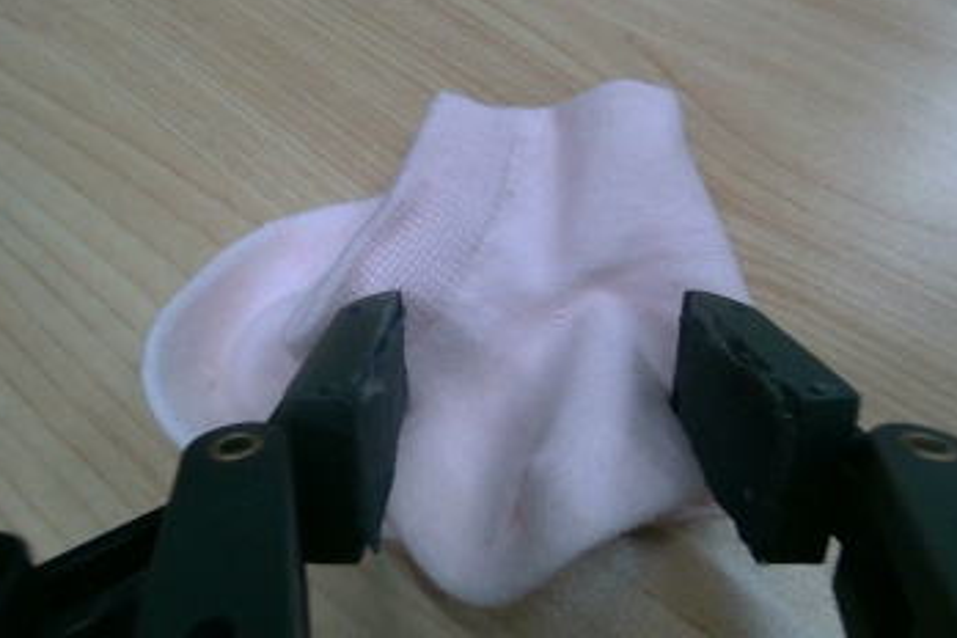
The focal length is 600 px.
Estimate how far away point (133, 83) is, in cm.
15.1
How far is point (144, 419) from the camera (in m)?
0.11
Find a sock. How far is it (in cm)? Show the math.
Pixel: (545, 309)
Edge pixels: (387, 193), (554, 573)
Span in the image = √((554 − 387)² + (573 − 193)²) = 415 px
True span ≈ 6.2 cm
Depth = focal length × true span / span in the image = 600 × 6.2 / 415 = 9.0 cm
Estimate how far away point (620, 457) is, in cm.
8.3
